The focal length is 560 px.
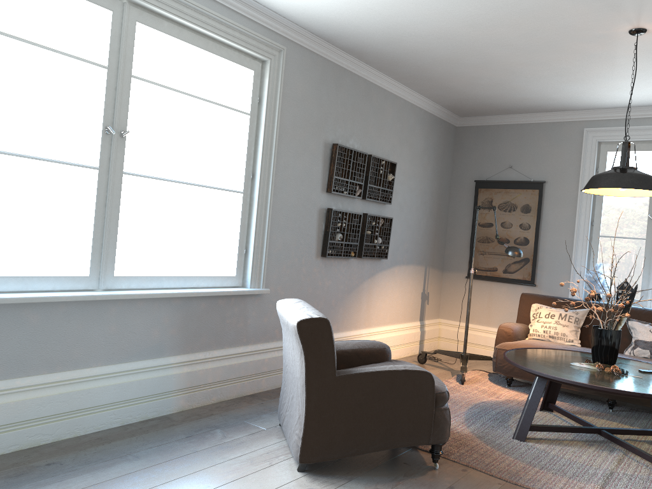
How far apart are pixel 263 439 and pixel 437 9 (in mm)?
2899

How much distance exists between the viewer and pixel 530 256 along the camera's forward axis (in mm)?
6098

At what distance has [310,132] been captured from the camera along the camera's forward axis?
452 centimetres

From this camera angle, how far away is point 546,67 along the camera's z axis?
4622 mm

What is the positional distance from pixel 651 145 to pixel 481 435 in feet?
11.9

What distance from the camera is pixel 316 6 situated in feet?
12.5

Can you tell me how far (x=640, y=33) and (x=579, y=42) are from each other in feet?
1.35

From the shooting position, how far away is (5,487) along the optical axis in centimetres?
242

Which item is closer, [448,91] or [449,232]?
[448,91]

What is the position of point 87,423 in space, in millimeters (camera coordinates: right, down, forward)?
(-1307, 1003, 3095)

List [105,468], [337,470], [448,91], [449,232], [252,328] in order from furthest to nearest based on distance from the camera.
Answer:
1. [449,232]
2. [448,91]
3. [252,328]
4. [337,470]
5. [105,468]

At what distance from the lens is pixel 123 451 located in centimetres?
291

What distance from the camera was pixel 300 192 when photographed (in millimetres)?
4483

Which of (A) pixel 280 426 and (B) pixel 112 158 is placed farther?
(A) pixel 280 426

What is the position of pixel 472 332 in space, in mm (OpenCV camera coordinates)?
(1671, 1050, 6455)

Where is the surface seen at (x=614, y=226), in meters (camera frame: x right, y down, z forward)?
(2.92, -0.14, 5.70)

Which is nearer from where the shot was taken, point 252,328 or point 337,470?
point 337,470

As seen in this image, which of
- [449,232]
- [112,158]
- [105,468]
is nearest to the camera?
[105,468]

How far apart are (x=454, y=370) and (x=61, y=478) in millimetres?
3925

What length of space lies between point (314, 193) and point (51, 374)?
7.91 ft

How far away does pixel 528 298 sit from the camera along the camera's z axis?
555cm

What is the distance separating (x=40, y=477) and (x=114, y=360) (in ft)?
2.65

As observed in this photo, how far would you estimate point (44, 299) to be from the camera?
282 centimetres
